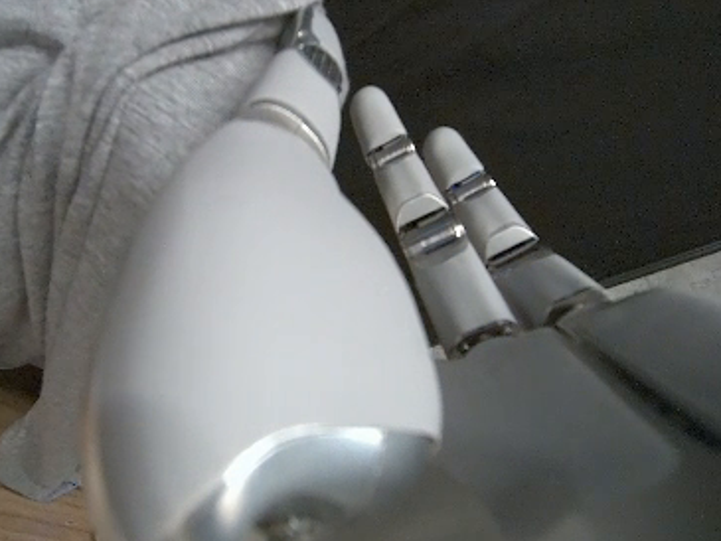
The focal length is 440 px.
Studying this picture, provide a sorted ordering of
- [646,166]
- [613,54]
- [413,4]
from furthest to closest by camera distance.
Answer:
1. [646,166]
2. [613,54]
3. [413,4]

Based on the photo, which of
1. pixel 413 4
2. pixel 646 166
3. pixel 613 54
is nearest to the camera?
pixel 413 4

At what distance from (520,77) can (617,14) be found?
0.109 m

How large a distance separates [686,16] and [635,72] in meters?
0.066

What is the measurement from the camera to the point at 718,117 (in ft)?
2.312

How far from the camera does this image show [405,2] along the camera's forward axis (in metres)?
0.516

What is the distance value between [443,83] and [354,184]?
0.184 m

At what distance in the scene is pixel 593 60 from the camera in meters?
0.607

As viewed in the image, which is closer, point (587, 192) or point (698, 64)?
point (698, 64)

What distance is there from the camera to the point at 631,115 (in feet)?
2.230

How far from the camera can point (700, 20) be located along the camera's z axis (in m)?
0.591

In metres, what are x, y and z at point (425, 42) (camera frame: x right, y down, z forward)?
(0.074, -0.256, 0.553)

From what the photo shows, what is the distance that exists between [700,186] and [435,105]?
474 millimetres

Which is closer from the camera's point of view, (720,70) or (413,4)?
(413,4)

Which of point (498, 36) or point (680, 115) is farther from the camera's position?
point (680, 115)

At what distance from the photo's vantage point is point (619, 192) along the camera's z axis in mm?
791

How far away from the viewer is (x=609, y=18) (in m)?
0.569

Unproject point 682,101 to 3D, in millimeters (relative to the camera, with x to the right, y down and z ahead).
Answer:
(420, -209, 675)

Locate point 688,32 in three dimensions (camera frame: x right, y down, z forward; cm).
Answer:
(38.0, -26.2, 60.0)

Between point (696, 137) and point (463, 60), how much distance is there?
383 mm

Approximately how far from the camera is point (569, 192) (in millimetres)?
776

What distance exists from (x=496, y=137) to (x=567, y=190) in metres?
0.176

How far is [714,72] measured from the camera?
0.649 m
